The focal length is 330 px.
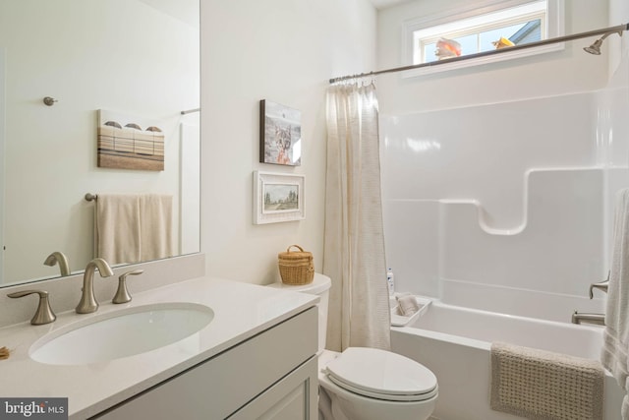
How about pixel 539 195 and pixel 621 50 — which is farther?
pixel 539 195

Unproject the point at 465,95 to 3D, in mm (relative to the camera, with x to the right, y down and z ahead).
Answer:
(1169, -883, 2586)

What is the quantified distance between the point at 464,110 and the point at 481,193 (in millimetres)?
638

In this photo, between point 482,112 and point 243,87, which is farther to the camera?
point 482,112

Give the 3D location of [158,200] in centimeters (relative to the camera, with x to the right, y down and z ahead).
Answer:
(-57, -4, 122)

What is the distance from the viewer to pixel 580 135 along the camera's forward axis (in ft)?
7.18

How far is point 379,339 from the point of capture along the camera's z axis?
6.50 ft

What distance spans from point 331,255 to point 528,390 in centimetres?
120

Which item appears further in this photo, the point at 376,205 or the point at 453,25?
the point at 453,25

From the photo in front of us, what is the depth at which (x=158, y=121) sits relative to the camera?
1.22m

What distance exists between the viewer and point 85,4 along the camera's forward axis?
101cm

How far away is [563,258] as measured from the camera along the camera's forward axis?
2.22m

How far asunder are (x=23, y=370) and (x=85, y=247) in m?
0.46

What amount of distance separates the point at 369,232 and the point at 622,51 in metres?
1.67

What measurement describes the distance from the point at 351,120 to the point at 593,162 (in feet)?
5.21

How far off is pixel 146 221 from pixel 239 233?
18.2 inches

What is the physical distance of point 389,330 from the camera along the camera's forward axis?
1990mm

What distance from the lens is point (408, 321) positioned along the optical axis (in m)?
2.10

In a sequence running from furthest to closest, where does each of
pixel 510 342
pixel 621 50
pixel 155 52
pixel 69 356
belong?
1. pixel 510 342
2. pixel 621 50
3. pixel 155 52
4. pixel 69 356

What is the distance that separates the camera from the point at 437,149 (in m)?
2.63

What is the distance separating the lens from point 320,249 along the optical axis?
2170mm

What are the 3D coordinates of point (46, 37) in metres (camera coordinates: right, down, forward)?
(-0.75, -0.48, 0.93)

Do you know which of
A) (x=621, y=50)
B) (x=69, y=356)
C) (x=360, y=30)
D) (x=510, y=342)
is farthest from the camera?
(x=360, y=30)
